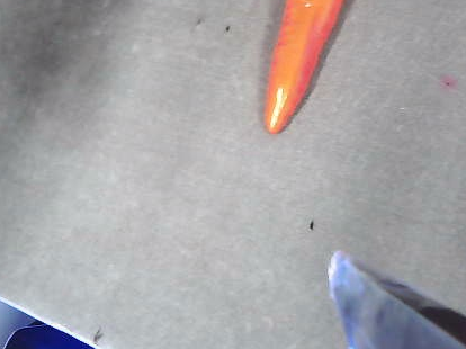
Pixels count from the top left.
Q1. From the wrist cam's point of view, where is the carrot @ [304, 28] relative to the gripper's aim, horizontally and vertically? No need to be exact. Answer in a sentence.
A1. To face the carrot @ [304, 28] head-on, the hand should translate 4 in to the right and 1 in up.

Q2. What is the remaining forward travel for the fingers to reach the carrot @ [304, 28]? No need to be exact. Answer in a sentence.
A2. Depth-wise, along the approach, the carrot @ [304, 28] lies in front of the fingers by 9 in.

